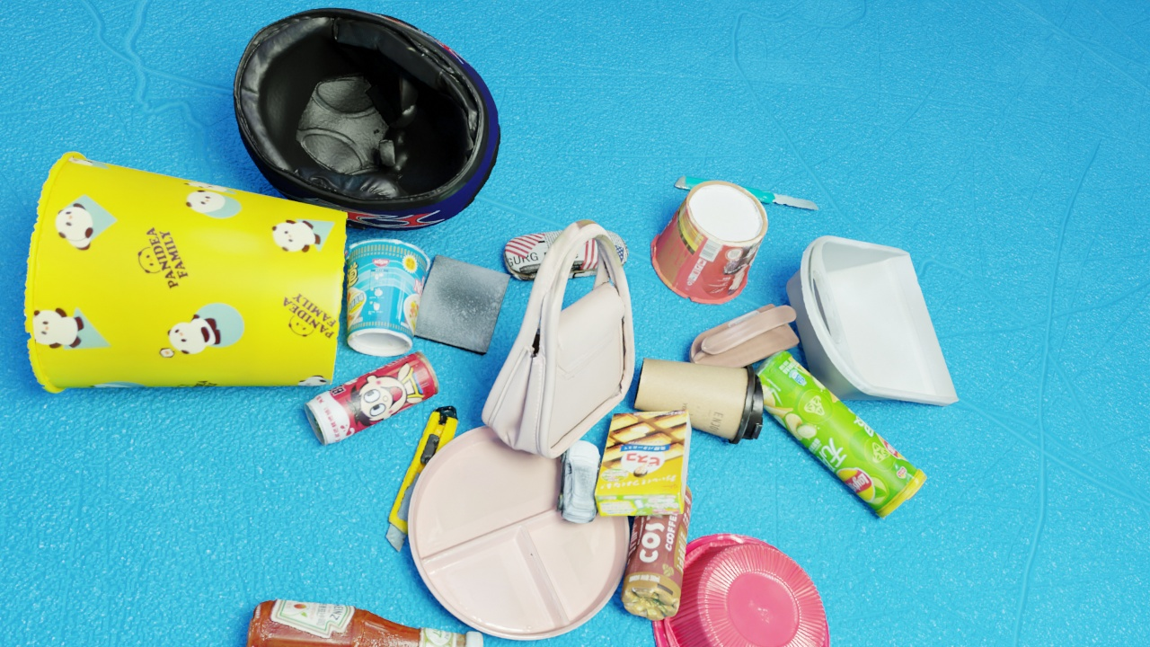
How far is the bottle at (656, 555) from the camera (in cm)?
85.7
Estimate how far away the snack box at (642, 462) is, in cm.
87.4
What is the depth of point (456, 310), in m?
0.981
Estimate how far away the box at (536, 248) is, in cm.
105.4
